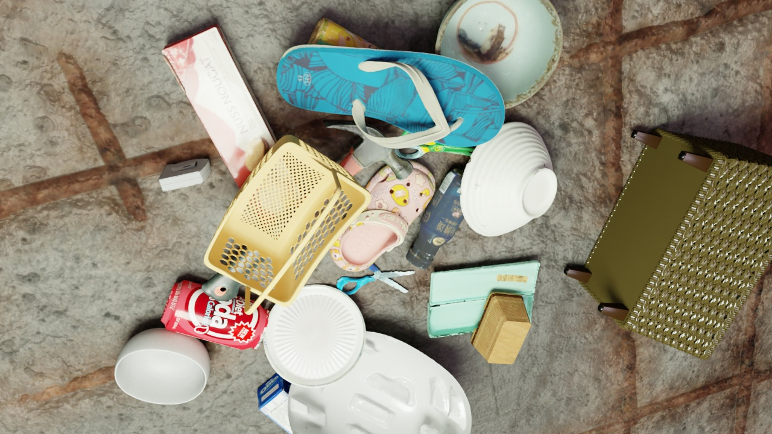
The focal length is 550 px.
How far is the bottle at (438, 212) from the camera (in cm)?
84.0
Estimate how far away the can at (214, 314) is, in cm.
82.1
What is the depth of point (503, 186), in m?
0.766
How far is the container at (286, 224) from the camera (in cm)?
65.7
